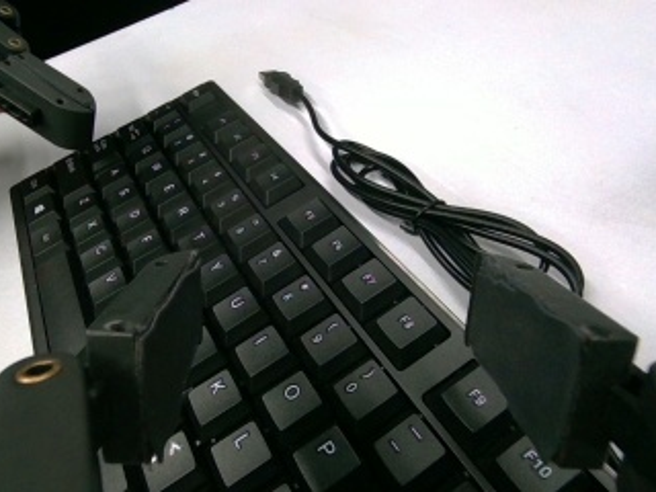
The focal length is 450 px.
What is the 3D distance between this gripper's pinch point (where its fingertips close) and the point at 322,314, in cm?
3.6

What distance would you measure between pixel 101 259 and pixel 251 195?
67mm

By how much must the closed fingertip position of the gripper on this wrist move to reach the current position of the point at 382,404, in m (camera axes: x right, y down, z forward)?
(0.015, 0.036, 0.009)

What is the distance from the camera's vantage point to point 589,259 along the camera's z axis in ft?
0.546

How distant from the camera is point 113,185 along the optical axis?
8.12 inches

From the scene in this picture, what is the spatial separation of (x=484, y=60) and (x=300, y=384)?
0.214 metres

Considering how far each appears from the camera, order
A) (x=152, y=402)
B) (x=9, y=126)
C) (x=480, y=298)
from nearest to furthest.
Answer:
(x=152, y=402)
(x=480, y=298)
(x=9, y=126)

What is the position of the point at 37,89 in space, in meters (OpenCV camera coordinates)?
(-0.117, -0.064, 0.170)

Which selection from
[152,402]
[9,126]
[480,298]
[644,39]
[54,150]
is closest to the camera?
[152,402]

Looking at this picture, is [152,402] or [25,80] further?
[25,80]

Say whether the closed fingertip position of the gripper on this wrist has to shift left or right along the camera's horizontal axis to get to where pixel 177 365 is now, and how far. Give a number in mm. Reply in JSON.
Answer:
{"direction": "left", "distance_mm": 26}

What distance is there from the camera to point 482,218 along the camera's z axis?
170 millimetres

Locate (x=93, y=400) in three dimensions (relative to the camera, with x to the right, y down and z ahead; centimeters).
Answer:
(-3.3, 2.2, 6.0)

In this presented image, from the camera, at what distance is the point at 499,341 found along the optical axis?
0.086 metres

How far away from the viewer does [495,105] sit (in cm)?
23.0

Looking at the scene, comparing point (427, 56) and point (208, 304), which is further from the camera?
point (427, 56)

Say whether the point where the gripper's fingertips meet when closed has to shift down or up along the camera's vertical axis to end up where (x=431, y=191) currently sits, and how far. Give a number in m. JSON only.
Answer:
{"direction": "up", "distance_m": 0.030}

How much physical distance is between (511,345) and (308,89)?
22.0cm

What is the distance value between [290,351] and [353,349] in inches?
0.77

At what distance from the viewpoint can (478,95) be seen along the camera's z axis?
0.237m

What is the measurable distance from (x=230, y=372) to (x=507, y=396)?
0.275ft

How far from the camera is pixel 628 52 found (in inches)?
9.45

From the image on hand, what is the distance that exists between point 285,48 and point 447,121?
138 millimetres

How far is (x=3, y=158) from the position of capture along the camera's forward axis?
10.66 inches

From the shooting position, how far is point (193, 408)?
0.130 metres

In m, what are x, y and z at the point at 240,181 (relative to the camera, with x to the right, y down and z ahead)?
(-0.039, -0.029, 0.195)

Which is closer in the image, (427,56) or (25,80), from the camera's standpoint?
(25,80)
